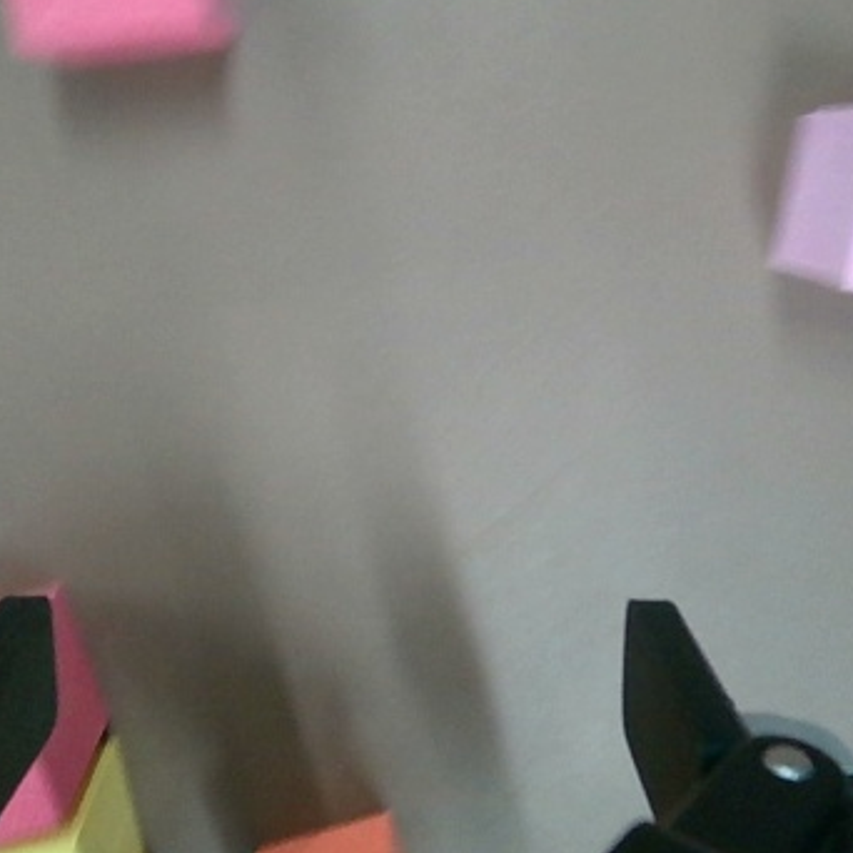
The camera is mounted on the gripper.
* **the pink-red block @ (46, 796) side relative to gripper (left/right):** left
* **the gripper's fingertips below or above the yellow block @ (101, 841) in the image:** above
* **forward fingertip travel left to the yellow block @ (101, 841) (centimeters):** 18.0
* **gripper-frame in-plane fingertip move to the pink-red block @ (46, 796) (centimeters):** left by 11.2, down by 12.7
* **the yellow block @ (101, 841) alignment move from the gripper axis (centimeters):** left by 10.1, down by 16.0
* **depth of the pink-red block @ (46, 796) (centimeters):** 33.1
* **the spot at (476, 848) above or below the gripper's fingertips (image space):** below
